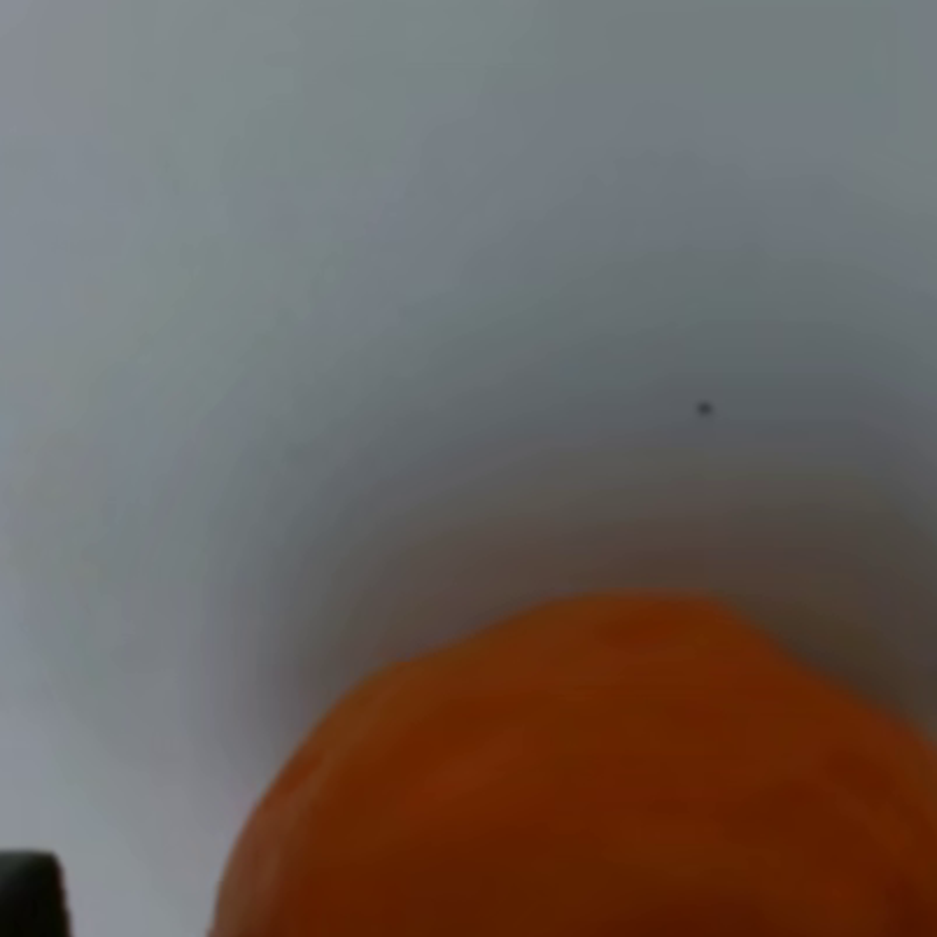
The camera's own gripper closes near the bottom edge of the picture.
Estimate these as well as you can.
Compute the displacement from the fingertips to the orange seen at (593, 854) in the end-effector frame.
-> left 0.2 cm, then up 1.7 cm, then back 1.6 cm
